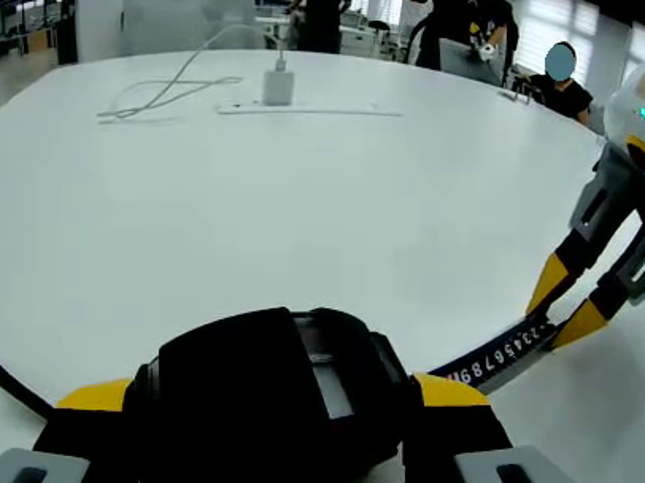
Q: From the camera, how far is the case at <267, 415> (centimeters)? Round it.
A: 7 centimeters
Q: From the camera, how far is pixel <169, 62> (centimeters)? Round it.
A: 68 centimeters
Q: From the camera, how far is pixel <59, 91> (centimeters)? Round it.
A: 48 centimeters
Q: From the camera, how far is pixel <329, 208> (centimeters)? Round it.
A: 28 centimeters
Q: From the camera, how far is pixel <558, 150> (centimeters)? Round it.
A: 65 centimeters
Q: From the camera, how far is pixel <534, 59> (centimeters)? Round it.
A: 445 centimeters
